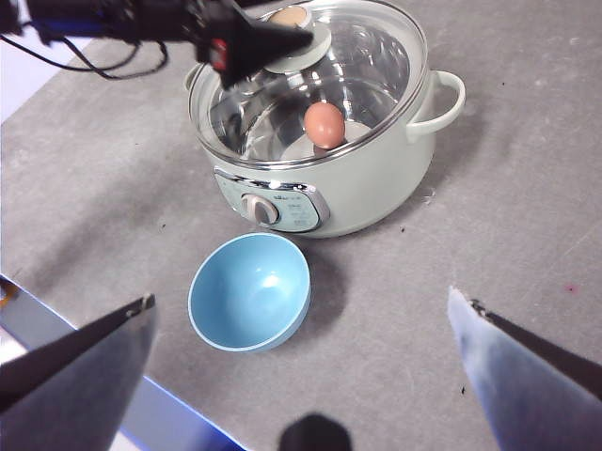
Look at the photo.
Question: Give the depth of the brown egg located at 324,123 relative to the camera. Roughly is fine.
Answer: Roughly 44 cm

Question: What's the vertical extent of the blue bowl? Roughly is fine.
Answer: Roughly 5 cm

